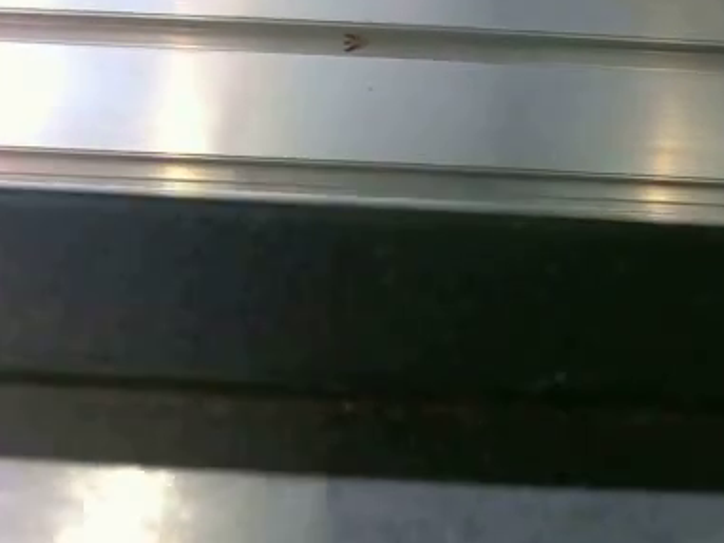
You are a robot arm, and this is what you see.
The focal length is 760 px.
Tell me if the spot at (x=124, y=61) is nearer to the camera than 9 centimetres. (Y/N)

N

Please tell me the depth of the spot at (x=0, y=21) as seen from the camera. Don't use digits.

twenty-two centimetres

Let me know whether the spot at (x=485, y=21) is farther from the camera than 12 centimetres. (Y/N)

Y

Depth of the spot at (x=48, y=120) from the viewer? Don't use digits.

twenty-one centimetres

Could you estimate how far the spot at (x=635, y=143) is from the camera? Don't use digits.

twenty-one centimetres

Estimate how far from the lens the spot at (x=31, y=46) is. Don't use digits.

twenty-two centimetres

